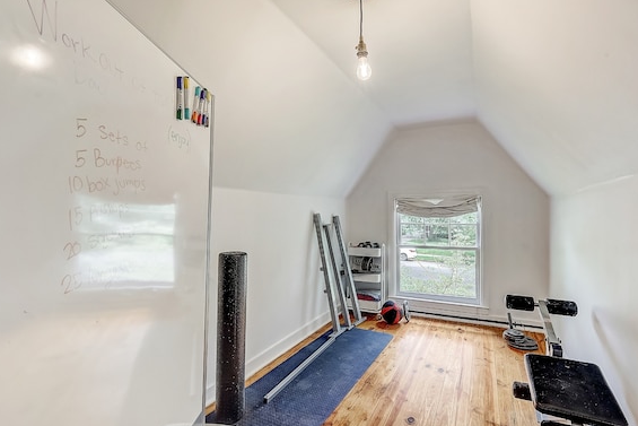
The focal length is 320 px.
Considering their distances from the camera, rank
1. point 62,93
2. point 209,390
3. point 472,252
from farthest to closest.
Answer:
point 472,252, point 209,390, point 62,93

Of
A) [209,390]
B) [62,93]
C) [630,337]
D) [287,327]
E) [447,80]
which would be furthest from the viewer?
[287,327]

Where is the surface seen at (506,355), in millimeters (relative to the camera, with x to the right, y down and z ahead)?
(1799, 1362, 2898)

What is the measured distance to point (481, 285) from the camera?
12.3 feet

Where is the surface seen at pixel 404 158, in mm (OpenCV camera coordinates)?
(1147, -714, 4129)

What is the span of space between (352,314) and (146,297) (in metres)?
3.36

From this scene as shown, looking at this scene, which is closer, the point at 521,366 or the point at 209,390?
the point at 209,390

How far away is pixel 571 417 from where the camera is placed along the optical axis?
109 cm

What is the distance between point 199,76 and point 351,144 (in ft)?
6.72

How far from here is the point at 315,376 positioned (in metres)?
2.55

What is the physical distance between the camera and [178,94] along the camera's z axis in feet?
4.36

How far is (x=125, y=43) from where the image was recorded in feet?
3.37

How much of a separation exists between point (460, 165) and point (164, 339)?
12.0 feet

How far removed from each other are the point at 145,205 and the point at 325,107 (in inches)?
74.6

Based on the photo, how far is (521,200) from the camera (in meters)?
3.54

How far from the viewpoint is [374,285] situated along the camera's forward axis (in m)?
4.24

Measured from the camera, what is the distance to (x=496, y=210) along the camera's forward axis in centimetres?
366

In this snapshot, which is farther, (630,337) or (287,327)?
(287,327)

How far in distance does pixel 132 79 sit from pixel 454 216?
3.70 m

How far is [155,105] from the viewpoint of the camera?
1.18 metres

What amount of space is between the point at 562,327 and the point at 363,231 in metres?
2.44

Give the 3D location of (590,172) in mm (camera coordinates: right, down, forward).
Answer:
(1545, -231, 1717)

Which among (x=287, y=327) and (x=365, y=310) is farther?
(x=365, y=310)
